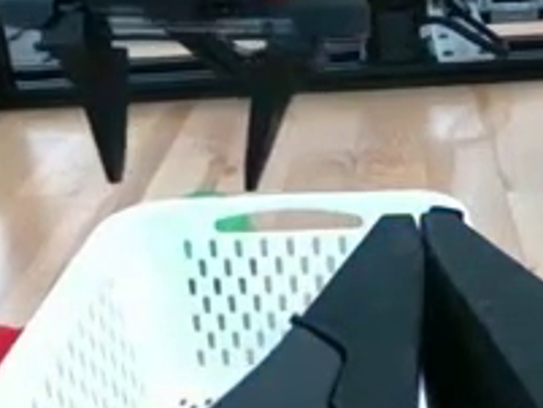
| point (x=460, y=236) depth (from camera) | 9.6 centimeters |
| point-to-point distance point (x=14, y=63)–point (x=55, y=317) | 55.1 centimeters |
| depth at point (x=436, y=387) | 9.1 centimeters |
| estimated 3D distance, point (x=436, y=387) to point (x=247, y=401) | 3.4 centimeters |
